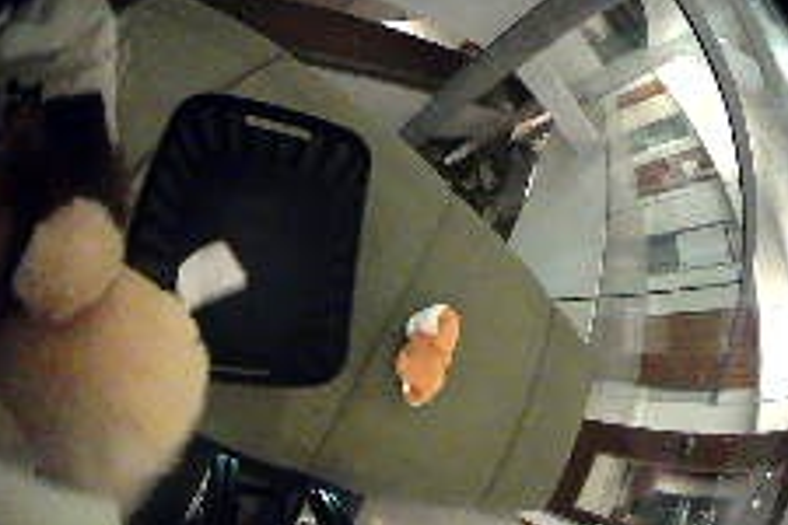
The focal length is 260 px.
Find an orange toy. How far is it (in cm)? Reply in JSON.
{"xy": [429, 351], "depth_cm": 48.3}
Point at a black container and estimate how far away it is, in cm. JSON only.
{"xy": [253, 243], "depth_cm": 42.0}
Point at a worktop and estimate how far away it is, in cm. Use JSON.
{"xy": [495, 330], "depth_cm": 68.5}
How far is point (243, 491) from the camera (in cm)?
43.7
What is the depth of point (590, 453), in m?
1.442
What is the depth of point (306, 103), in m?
0.491
